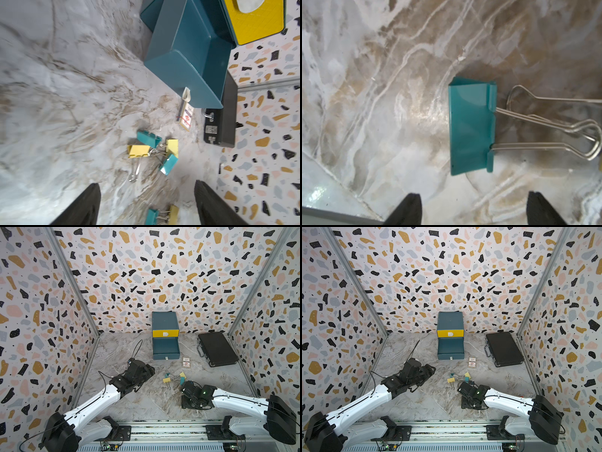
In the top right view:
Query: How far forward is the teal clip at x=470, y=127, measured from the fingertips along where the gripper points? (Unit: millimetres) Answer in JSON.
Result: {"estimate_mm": 24}
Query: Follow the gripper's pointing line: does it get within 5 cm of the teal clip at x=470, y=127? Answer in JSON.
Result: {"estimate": true}
